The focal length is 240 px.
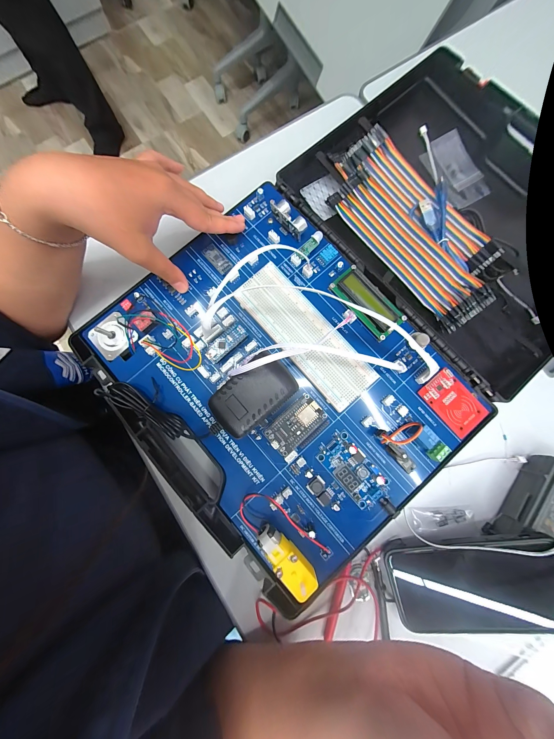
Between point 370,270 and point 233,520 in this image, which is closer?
point 233,520

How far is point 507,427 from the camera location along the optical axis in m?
0.283

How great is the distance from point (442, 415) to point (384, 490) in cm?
9.5

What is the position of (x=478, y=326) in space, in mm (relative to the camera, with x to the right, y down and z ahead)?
(234, -49, 282)

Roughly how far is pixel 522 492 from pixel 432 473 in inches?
4.19

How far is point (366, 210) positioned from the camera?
29.5 cm

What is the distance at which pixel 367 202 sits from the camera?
29.4 cm

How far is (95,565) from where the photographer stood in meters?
0.182

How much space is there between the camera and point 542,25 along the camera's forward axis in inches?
14.63

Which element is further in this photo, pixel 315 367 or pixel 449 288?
pixel 449 288

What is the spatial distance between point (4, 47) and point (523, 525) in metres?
1.927

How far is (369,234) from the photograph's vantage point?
29.3 cm

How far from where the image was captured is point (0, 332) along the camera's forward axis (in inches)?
8.77

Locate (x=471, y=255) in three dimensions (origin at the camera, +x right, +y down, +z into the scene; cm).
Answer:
(22.6, -13.3, 28.3)

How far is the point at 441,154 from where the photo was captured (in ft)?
1.013

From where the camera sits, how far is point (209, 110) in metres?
1.029

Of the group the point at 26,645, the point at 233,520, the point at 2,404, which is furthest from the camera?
the point at 233,520

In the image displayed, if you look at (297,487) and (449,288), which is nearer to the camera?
(297,487)

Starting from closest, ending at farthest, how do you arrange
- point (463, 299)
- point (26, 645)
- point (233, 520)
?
point (26, 645), point (233, 520), point (463, 299)

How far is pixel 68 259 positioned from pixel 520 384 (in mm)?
463

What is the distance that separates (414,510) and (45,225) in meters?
0.433

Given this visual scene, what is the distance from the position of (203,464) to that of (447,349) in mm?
290

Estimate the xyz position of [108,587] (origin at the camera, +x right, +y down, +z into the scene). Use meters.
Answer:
(-0.122, 0.157, 0.175)
